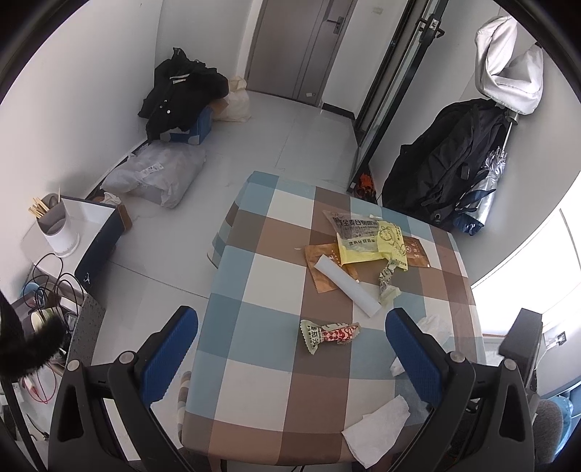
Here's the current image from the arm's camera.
[request] So how far away from us is the spot at column 296, row 237 in this picture, in cm? Roughly is fine. Spell it out.
[reply] twenty-nine centimetres
[request] does the spot at column 358, row 139 sit further than 300 centimetres away from the lens
Answer yes or no.
[reply] no
[request] For this image, determine the depth of the spot at column 205, row 140. In cm, please. Roughly is fine. Spell it out.
[reply] one hundred fourteen centimetres
[request] How far from the camera would you say the spot at column 399, row 215 is, in cm? Roughly is fine. Spell it out.
[reply] thirty-nine centimetres
[request] Not the pixel distance, the real one: how far is the spot at column 203, row 256 from the spot at column 399, row 215, in cm? Roughly is fine. Spell it out.
[reply] sixty-one centimetres
